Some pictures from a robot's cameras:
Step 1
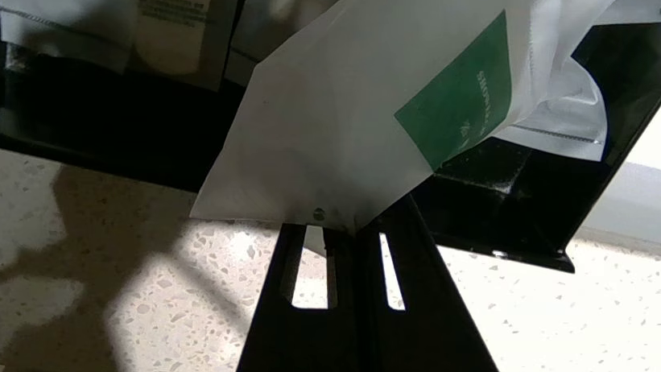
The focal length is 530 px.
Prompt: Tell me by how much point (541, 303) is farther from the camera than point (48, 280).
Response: About 4.8 centimetres

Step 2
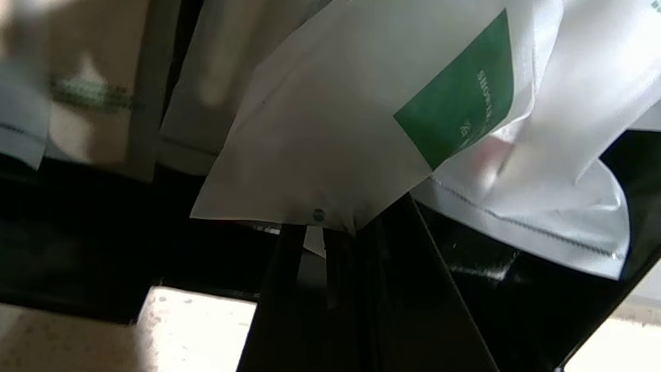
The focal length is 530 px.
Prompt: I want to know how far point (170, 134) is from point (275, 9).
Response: About 4.8 centimetres

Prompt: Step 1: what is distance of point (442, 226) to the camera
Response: About 18.9 centimetres

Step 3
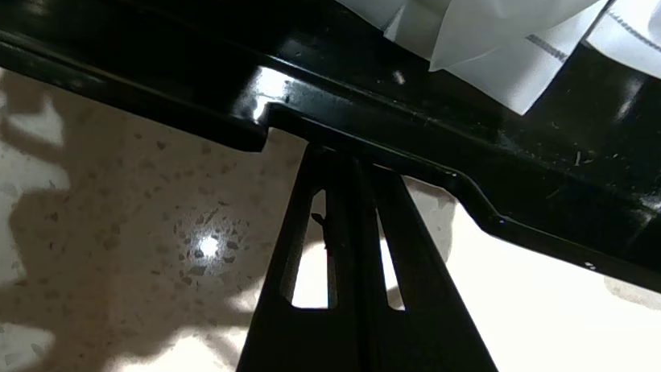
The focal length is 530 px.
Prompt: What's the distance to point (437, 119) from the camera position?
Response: About 13.8 centimetres

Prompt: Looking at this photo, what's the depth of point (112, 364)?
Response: About 17.4 centimetres

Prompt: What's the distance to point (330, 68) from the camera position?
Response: About 12.9 centimetres

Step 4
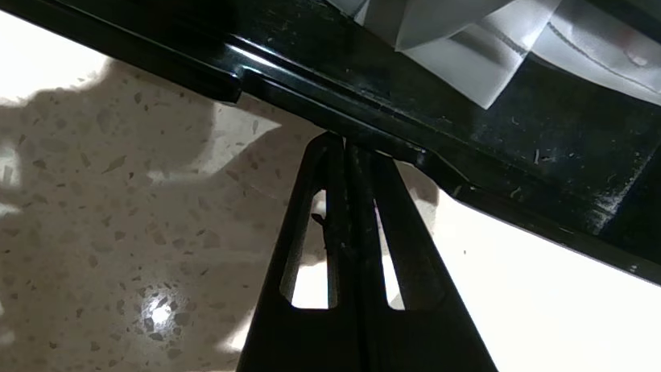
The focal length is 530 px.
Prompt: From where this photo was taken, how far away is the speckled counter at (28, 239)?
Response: About 14.2 centimetres

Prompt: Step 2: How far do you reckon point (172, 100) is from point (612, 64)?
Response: About 10.8 centimetres

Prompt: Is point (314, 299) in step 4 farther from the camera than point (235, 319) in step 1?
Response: No

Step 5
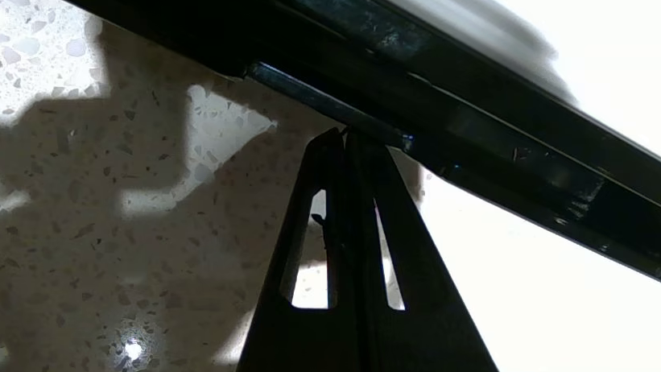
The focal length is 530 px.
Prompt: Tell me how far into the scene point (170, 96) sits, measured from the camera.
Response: About 14.4 centimetres

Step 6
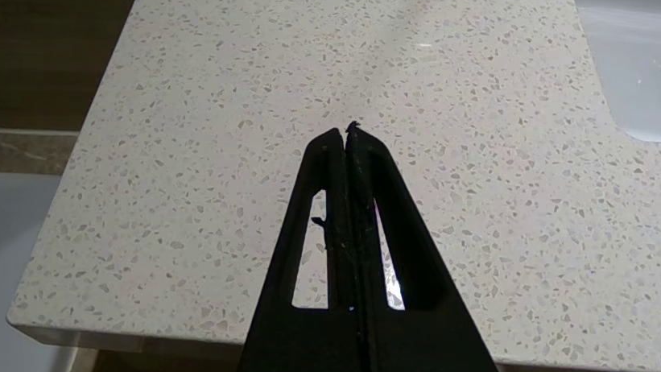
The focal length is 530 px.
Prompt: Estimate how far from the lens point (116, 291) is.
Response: About 25.4 centimetres

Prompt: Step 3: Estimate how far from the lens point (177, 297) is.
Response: About 16.5 centimetres

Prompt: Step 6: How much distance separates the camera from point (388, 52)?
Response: About 34.4 centimetres

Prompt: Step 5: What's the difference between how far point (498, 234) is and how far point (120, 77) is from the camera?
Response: About 4.7 centimetres

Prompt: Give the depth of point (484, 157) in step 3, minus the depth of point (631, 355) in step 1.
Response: -16.3 centimetres

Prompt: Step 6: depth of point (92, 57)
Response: About 51.0 centimetres

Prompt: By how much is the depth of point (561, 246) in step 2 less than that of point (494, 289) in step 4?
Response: 3.7 centimetres

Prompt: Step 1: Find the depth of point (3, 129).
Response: About 14.9 centimetres

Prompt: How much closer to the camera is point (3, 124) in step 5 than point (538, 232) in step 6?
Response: 13.8 centimetres

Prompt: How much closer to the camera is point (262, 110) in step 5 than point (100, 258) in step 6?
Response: 11.1 centimetres

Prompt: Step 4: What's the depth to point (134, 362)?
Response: About 16.4 centimetres

